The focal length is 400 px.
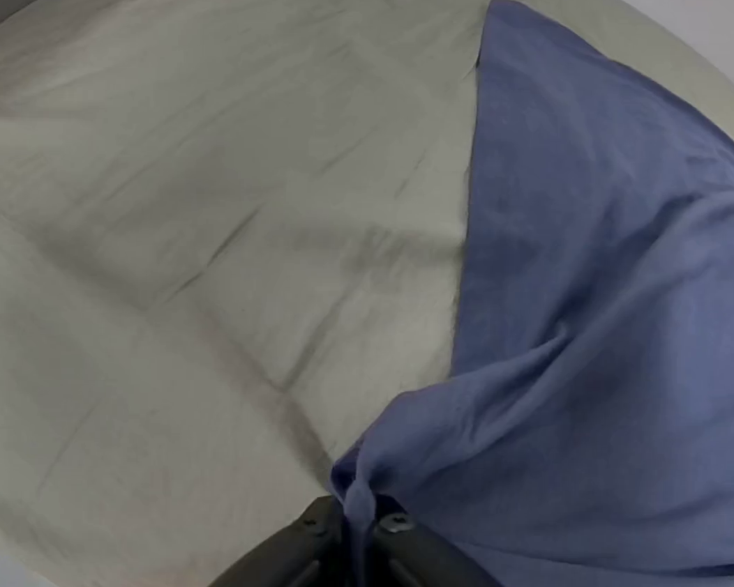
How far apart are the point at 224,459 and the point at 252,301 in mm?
58

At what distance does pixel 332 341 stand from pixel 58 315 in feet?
0.364

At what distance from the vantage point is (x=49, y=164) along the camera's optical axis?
0.160m

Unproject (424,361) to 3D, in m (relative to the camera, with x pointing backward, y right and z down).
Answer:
(-0.143, 0.021, 0.025)

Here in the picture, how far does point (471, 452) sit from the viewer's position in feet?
0.440

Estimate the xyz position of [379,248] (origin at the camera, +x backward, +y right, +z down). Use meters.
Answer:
(-0.163, 0.005, -0.019)

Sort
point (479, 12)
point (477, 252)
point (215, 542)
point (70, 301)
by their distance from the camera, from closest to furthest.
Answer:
point (215, 542) < point (70, 301) < point (477, 252) < point (479, 12)

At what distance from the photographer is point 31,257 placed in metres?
0.134

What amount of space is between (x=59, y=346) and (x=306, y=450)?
103 millimetres

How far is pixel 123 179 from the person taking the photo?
0.161 m

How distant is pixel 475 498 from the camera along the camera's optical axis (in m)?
0.132

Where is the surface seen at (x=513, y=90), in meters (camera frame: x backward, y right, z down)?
(-0.248, 0.103, -0.145)

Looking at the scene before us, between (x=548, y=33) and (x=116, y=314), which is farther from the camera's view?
(x=548, y=33)

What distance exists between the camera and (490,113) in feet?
0.746

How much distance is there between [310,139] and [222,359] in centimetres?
11.7

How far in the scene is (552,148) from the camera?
0.729 feet

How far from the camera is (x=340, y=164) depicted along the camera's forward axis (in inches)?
7.20

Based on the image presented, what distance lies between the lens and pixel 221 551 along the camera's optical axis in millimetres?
104

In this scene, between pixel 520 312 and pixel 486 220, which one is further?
pixel 486 220

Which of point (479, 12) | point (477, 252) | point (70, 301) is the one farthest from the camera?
point (479, 12)

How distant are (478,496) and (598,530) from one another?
0.062 meters

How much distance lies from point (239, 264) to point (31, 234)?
0.351 feet
